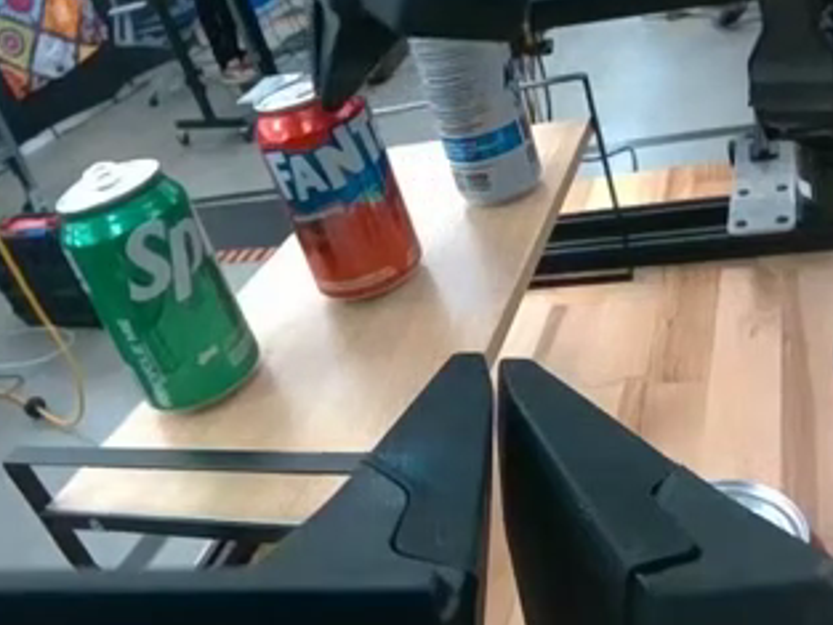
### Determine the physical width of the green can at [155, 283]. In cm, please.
6.2 centimeters

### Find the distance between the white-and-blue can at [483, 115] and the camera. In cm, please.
52.9 centimeters

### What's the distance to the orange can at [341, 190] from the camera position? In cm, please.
47.6 centimeters

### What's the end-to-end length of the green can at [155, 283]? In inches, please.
5.3 inches

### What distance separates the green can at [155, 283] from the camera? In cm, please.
41.0 centimeters

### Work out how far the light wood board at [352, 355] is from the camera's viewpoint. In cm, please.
45.2 centimeters

